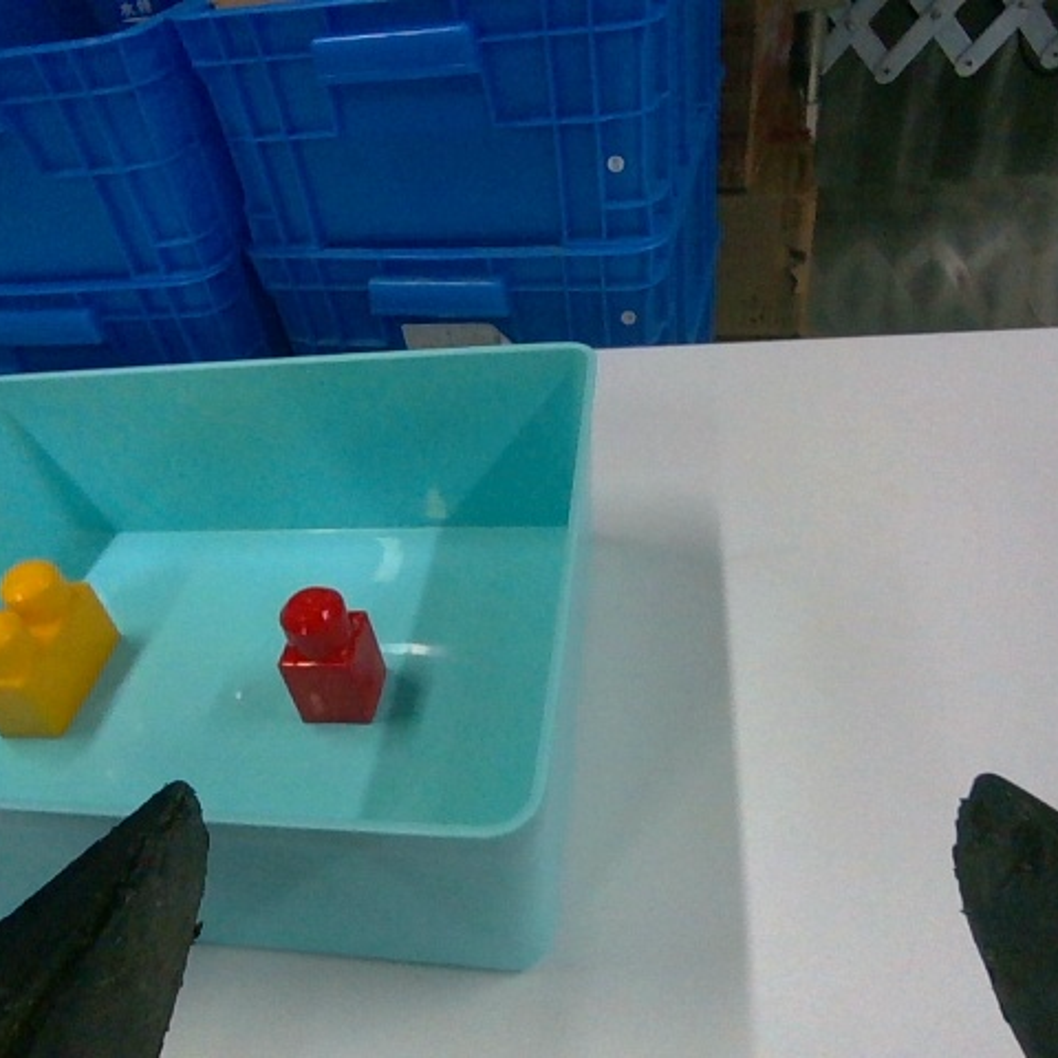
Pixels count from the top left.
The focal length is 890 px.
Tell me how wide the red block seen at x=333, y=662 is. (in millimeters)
39 millimeters
